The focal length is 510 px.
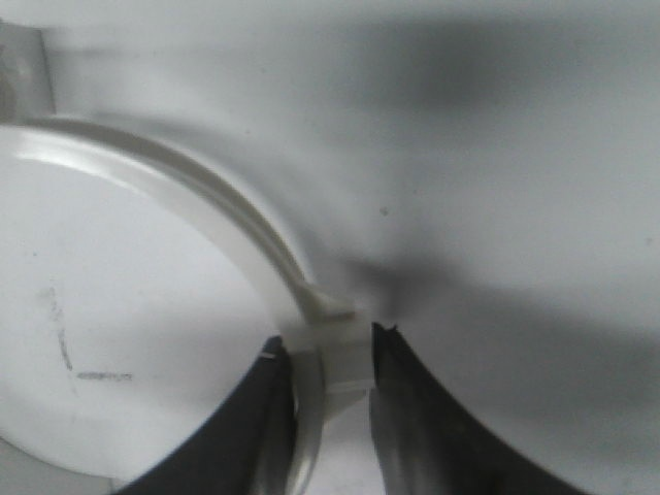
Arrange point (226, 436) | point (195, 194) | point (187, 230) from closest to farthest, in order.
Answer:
point (226, 436) < point (195, 194) < point (187, 230)

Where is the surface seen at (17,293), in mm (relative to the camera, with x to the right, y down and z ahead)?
(-89, 17, 148)

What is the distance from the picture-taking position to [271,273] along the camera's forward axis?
11.7cm

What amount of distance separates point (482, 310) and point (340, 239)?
4.2 centimetres

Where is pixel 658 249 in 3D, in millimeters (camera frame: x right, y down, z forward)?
(83, 3, 128)

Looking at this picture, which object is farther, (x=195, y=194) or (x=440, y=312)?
(x=440, y=312)

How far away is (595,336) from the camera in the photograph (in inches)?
5.33

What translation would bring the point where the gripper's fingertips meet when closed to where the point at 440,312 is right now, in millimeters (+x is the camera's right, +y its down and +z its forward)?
(28, -11, 21)

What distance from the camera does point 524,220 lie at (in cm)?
12.9

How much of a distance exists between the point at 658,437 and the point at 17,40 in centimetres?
19.3

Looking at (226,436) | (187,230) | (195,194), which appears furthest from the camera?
(187,230)

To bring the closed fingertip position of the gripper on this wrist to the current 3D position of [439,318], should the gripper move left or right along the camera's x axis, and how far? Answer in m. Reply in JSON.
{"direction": "right", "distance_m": 0.028}

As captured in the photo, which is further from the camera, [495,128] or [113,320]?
[113,320]

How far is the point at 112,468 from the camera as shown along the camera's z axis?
0.522 ft

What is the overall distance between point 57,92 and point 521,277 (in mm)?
128

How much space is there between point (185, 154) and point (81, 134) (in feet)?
0.08

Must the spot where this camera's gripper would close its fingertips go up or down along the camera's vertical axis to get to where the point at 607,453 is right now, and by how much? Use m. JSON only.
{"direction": "down", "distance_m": 0.029}

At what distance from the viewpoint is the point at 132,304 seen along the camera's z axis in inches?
5.72

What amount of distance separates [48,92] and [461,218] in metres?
0.11

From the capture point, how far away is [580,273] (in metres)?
0.13

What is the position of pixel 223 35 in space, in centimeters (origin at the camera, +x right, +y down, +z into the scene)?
(-2.5, -4.9, 12.4)

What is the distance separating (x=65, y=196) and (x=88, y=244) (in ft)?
0.05

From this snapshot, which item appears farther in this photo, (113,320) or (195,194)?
(113,320)

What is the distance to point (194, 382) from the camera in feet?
0.49

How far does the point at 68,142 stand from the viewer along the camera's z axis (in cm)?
11.9

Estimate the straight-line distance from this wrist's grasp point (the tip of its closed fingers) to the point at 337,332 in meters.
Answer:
0.01

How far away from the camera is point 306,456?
0.11 metres
